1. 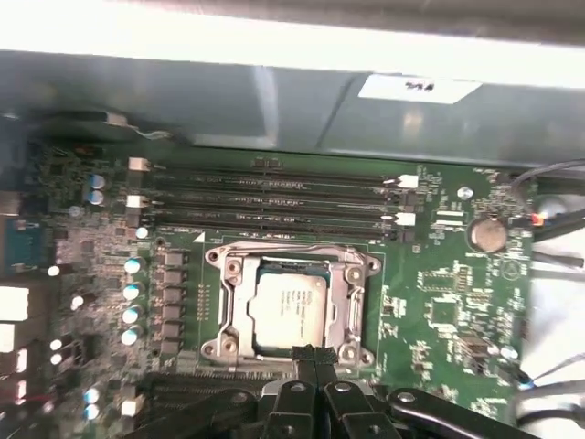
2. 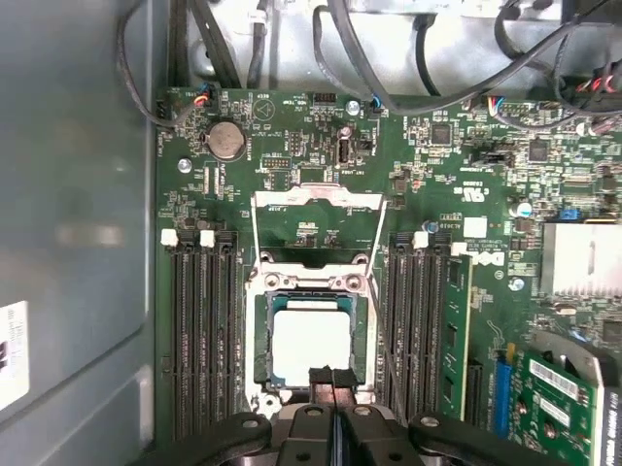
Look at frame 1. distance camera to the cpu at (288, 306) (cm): 21
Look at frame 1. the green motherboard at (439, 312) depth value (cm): 22
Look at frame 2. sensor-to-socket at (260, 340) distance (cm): 23
